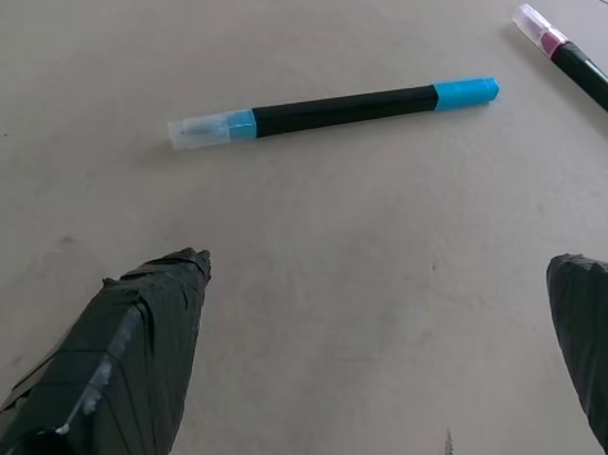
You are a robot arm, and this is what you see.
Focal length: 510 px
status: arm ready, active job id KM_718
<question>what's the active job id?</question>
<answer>KM_718</answer>
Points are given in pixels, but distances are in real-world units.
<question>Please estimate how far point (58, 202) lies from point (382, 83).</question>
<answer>around 5.0 inches</answer>
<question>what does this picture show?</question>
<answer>two dark-bodied pens, one with blue ends and one with a pinkish end, lie on a plain greyish surface in front of two black-wrapped gripper fingers.</answer>
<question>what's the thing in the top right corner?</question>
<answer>it's part of a black pen with a clear cap and a pinkish end.</answer>
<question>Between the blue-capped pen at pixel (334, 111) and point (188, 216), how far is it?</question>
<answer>around 2.6 inches</answer>
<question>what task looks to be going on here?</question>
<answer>it looks like the gripper is about to pick up a pen.</answer>
